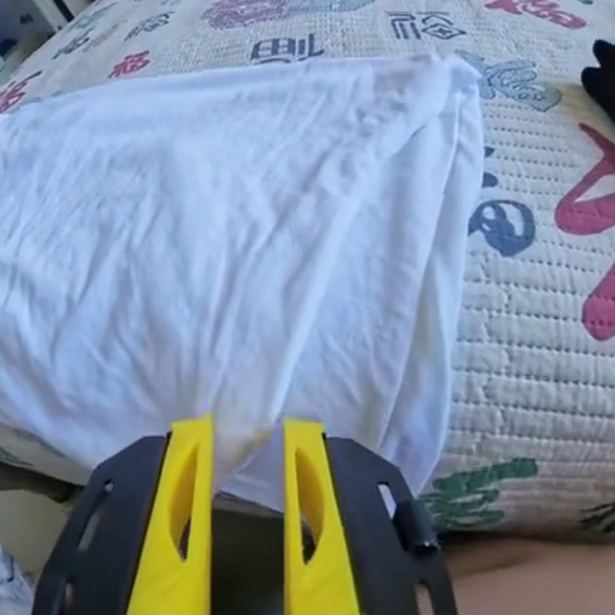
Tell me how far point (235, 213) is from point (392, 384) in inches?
4.34

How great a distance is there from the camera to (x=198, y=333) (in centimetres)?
17.8

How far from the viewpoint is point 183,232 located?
0.653 ft

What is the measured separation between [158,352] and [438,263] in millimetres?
133

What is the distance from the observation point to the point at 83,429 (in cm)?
19.5

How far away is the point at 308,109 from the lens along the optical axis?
244 millimetres

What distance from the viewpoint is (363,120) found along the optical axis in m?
0.233

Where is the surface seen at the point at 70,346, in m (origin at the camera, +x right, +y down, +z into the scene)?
(-0.128, 0.015, 0.196)

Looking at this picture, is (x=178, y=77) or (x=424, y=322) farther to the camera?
(x=178, y=77)

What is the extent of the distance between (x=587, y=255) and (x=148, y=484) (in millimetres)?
204

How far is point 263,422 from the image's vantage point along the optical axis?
0.542 feet

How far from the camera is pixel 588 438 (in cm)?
14.8

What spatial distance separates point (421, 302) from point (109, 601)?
0.154 metres

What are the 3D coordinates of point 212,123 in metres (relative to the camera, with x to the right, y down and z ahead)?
(-0.056, -0.120, 0.248)

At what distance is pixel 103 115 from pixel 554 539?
1.428 ft

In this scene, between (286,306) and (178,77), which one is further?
(178,77)

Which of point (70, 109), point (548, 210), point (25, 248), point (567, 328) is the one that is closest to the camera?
point (567, 328)

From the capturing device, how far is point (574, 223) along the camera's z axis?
0.599 ft

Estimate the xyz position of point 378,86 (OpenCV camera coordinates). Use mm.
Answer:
(49, -150, 260)

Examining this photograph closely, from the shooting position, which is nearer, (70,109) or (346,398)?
(346,398)

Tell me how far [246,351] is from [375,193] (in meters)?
0.101

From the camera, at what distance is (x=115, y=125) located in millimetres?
272

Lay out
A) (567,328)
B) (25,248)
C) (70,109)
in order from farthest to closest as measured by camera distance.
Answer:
(70,109), (25,248), (567,328)
